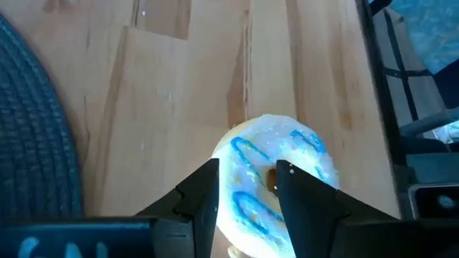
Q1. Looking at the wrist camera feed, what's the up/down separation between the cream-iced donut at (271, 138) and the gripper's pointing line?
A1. 5 mm up in the tool frame.

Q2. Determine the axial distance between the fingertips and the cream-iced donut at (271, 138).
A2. About 28 mm along the axis.

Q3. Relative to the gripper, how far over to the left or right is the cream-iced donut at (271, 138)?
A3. Close to 13 mm to the right.

